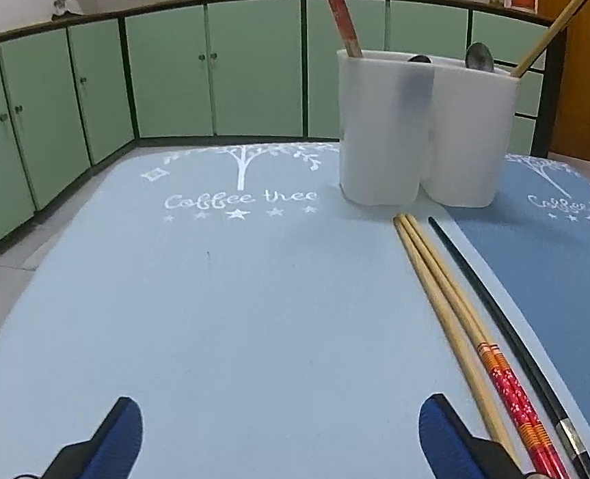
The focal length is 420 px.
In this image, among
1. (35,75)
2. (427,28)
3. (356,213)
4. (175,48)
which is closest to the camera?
(356,213)

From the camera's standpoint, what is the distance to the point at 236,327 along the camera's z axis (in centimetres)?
22.2

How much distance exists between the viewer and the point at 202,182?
1.282ft

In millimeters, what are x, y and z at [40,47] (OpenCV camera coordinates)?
(-996, -804, 1327)

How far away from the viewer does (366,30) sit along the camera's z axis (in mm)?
1687

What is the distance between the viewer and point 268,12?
172.6 cm

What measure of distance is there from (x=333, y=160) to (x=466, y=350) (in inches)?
10.94

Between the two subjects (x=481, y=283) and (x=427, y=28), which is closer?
(x=481, y=283)

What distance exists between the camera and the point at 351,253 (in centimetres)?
28.5

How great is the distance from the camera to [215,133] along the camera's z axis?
6.896 feet

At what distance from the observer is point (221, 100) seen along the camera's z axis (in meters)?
1.997

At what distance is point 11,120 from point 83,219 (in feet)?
4.266

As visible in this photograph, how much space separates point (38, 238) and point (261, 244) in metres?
1.418

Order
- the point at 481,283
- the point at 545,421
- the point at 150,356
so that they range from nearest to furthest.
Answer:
the point at 545,421 < the point at 150,356 < the point at 481,283

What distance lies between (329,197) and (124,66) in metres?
2.053

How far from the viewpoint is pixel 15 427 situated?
15.6cm

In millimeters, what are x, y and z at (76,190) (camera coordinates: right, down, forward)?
(-999, -248, 1736)

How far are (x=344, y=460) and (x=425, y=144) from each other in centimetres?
26.0

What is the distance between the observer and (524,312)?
0.230m

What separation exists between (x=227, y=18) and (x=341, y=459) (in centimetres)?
201.1

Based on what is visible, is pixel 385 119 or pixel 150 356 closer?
pixel 150 356

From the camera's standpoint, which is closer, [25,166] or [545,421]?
[545,421]

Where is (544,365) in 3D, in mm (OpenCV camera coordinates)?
(137, 64, 192)
